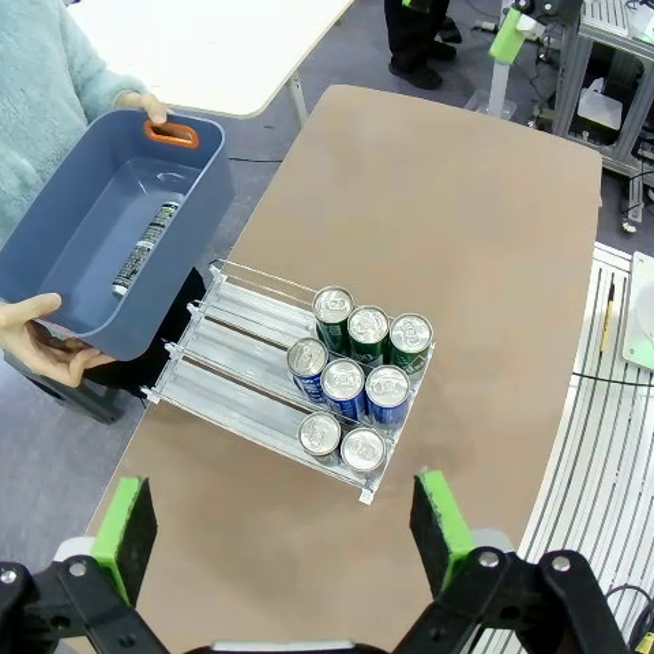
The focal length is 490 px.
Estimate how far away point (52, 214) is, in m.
0.554
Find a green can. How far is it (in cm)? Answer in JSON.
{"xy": [410, 327], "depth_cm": 57.9}
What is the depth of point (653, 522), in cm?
63.8
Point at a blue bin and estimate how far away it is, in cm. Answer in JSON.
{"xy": [74, 239], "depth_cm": 60.1}
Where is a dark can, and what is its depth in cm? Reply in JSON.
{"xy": [307, 354], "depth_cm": 59.3}
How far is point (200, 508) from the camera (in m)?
0.678
